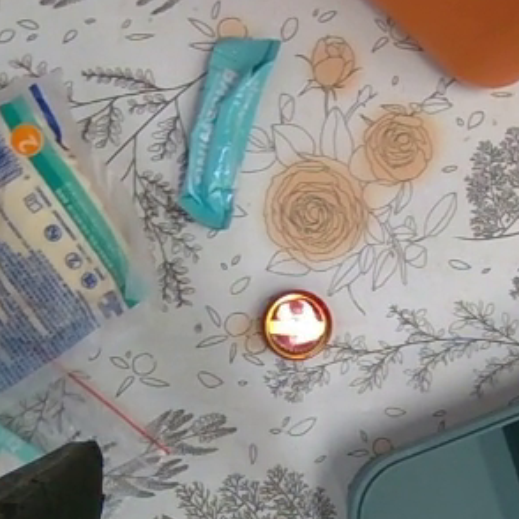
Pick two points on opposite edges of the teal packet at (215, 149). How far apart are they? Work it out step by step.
Real span ≈ 6.8 cm
Edges: (196, 220), (247, 40)
Span in pixels = √((247 - 196)² + (220 - 40)²) = 187 px
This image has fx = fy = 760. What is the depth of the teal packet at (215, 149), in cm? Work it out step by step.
Depth = focal length · real span / span in pixels = 760 · 6.8 / 187 = 27.6 cm
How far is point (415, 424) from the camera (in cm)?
29.5
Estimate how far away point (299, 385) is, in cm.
28.6
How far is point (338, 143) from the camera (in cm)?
28.6
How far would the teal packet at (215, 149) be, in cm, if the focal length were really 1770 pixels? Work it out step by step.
Depth = focal length · real span / span in pixels = 1770 · 6.8 / 187 = 64.4 cm
